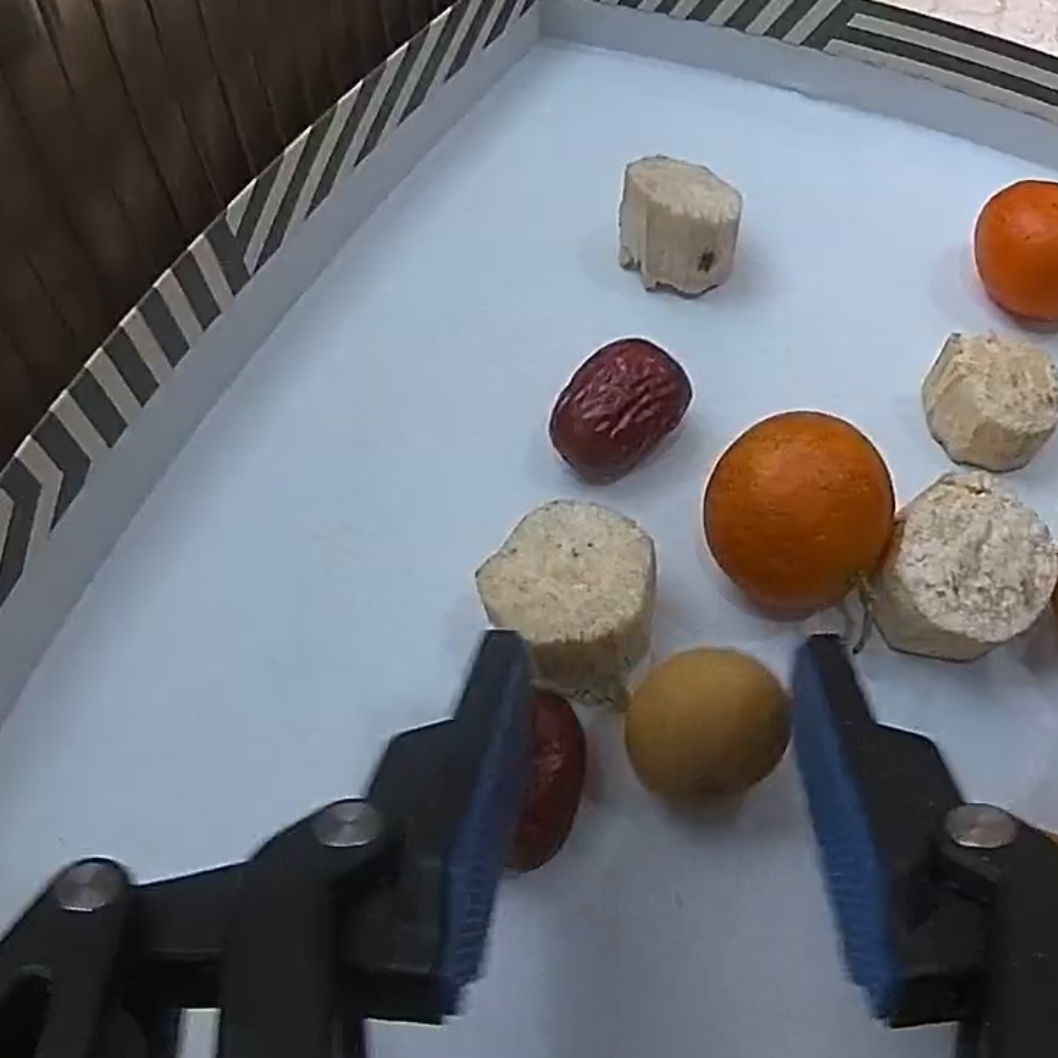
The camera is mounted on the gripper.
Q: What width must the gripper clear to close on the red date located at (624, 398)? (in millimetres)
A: 27 millimetres
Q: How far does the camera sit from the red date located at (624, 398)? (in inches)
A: 6.3 inches
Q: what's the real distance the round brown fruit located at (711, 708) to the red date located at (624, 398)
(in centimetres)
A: 6.4 centimetres
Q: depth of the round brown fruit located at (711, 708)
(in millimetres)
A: 117 millimetres
